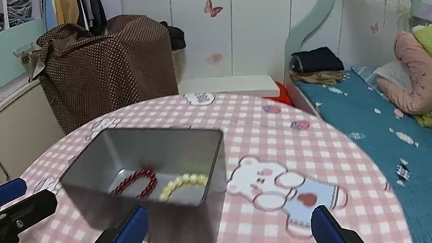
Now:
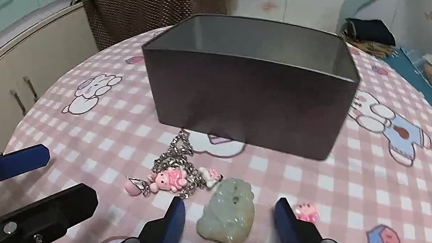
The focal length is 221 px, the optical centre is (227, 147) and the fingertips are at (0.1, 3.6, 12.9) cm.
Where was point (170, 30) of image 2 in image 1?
[86, 149]
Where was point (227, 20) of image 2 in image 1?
[135, 133]
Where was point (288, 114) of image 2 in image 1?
[169, 229]
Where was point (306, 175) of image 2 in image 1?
out of view
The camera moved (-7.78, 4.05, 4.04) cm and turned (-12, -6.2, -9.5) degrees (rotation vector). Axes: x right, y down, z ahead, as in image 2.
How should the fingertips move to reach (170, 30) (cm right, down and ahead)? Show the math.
Match in image 1: (86, 149)
Lens distortion: too large to triangulate
Estimated depth ≈ 15.8 cm
Right of the camera ≈ -4.7 cm
Down from the camera ≈ -9.6 cm
From the fingertips = (right, down, depth) − fingertips = (-4.7, -9.6, 15.8) − (0.1, 3.6, 12.9) = (-4.8, -13.2, 2.9) cm
If I closed now, would that point be between the fingertips? no
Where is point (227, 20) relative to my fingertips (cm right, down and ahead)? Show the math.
Match in image 1: (135, 133)
Lens distortion: too large to triangulate
Estimated depth ≈ 18.4 cm
Right of the camera ≈ -0.1 cm
Down from the camera ≈ -12.1 cm
From the fingertips = (right, down, depth) − fingertips = (-0.1, -12.1, 18.4) − (0.1, 3.6, 12.9) = (-0.2, -15.7, 5.5) cm
If I closed now, would that point be between the fingertips? no
